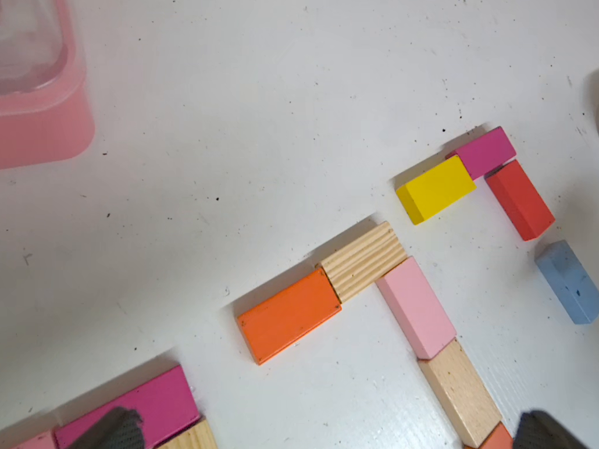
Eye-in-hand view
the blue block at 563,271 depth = 32.2 centimeters
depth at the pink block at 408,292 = 26.5 centimeters
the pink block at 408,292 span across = 3.2 centimeters
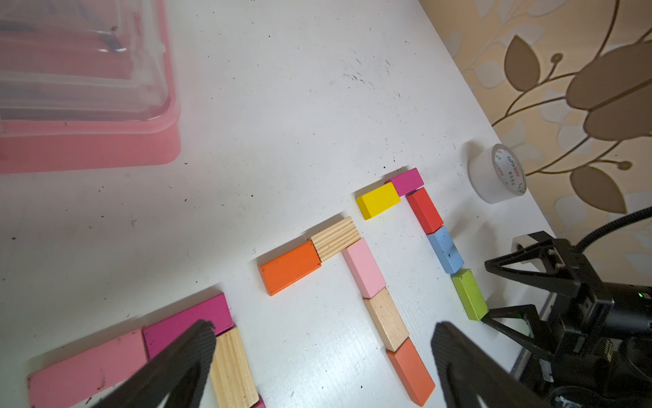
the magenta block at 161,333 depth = 17.8 centimeters
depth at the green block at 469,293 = 32.6 centimeters
